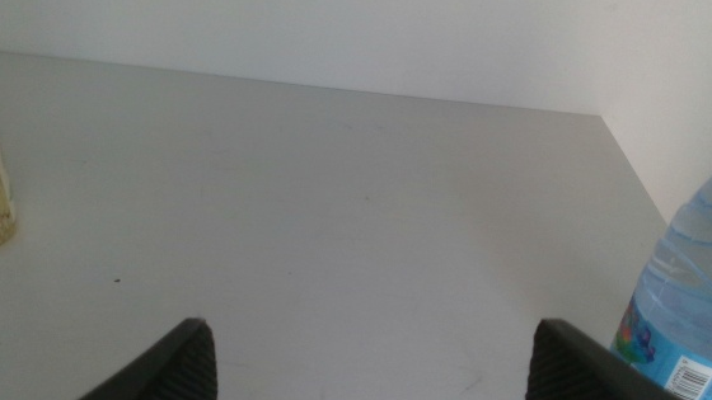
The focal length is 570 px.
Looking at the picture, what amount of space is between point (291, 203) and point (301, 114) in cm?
16.0

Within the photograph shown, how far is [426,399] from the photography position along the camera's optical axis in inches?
11.55

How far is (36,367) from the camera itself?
287mm

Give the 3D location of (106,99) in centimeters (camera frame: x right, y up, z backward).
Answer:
(-24.1, 9.7, -55.5)

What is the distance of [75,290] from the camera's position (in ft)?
1.10

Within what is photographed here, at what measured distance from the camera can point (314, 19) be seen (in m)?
0.60

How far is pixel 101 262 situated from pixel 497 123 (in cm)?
40.1

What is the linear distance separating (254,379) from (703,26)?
54.7cm

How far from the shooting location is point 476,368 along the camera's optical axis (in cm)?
31.3

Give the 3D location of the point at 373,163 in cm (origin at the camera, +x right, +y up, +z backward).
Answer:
(1.5, 3.2, -49.8)

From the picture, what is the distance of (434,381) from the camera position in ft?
0.99

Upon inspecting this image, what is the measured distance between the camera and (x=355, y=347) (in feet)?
1.04

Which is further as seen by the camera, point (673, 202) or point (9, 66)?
point (673, 202)

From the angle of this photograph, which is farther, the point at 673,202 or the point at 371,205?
the point at 673,202

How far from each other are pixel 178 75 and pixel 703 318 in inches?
21.28

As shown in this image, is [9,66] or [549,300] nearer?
[549,300]

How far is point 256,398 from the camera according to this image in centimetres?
28.4

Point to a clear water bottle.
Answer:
(702, 306)
